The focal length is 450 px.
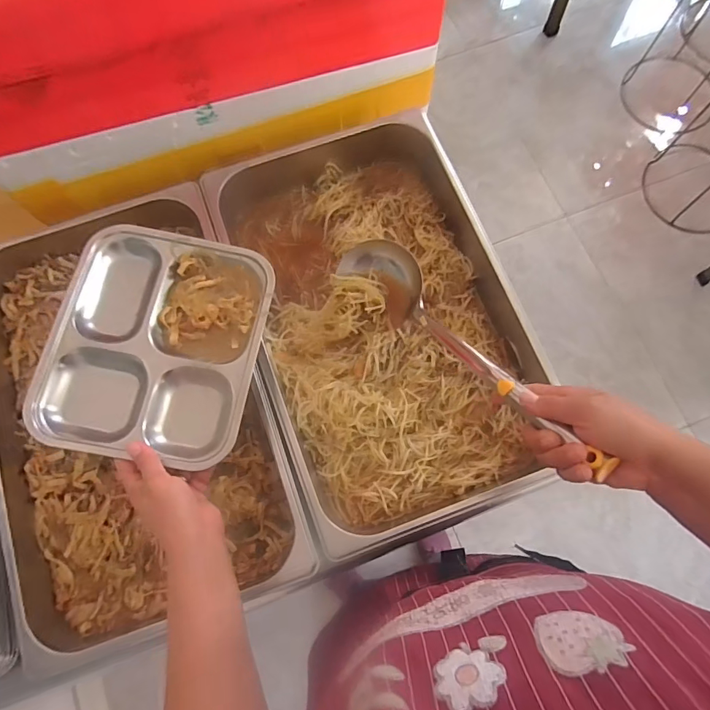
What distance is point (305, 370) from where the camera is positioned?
1.882 ft

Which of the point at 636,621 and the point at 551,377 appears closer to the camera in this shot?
the point at 636,621

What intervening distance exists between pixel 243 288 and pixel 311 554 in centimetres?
30.4

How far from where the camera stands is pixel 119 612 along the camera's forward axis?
498mm

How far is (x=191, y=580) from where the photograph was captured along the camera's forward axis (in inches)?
14.28

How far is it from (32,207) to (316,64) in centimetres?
41.7

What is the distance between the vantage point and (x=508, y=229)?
1.65m

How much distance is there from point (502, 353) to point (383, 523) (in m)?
0.27

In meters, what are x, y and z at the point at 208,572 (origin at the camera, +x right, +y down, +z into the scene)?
(-0.126, 0.189, 0.372)

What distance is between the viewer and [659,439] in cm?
31.3

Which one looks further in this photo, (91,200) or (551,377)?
(91,200)

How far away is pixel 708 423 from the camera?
1307mm

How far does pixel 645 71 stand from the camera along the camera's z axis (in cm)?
186.6

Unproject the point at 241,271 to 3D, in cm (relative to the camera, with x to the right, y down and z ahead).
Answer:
(-12.8, -9.0, 52.1)

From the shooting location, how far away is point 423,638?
0.25 meters

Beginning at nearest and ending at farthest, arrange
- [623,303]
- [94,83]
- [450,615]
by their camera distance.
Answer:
[450,615] → [94,83] → [623,303]

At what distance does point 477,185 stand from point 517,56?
0.69 meters

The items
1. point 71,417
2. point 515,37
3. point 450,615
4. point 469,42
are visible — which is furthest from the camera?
point 469,42

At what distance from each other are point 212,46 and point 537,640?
631 mm

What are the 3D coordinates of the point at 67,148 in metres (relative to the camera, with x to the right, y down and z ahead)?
(-0.344, -0.242, 0.572)

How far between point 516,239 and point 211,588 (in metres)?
1.56

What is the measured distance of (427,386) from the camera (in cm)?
57.9

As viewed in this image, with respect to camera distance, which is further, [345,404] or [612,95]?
[612,95]
